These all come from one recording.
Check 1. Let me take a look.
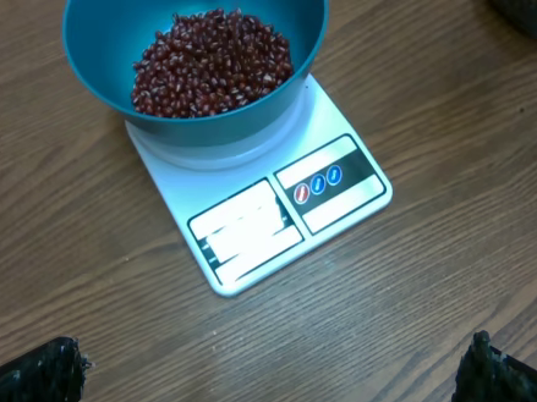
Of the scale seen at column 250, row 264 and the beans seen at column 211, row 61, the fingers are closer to the scale.
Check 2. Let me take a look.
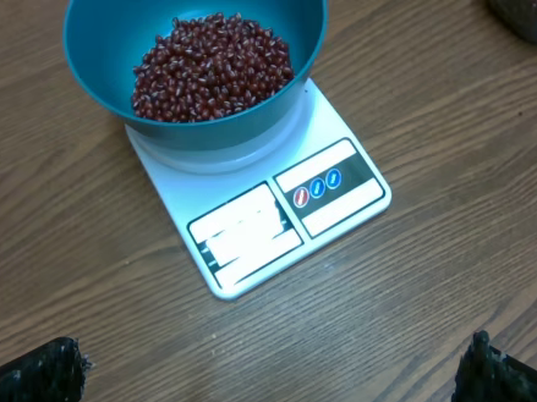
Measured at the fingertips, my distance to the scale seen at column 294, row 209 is two hundred three millimetres.
